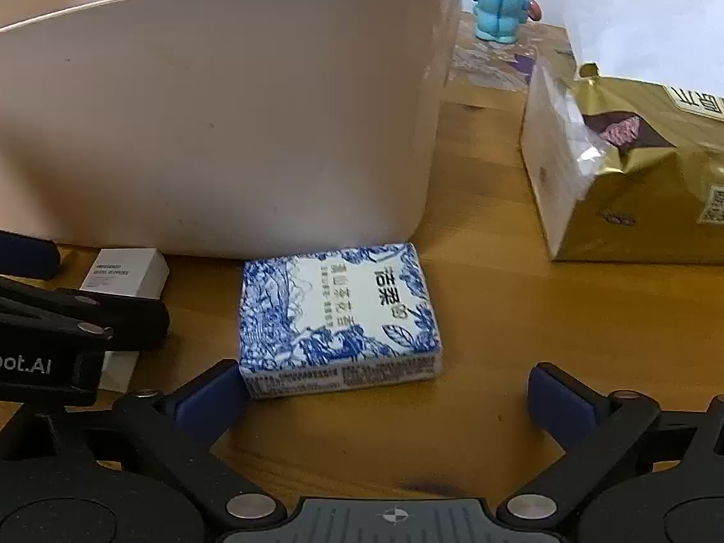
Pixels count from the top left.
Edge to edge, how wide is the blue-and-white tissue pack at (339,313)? roughly 0.062 meters
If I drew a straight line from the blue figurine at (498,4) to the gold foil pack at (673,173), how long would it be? roughly 0.268 meters
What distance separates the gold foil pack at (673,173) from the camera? roughly 0.157 meters
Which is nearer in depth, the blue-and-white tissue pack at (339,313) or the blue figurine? the blue-and-white tissue pack
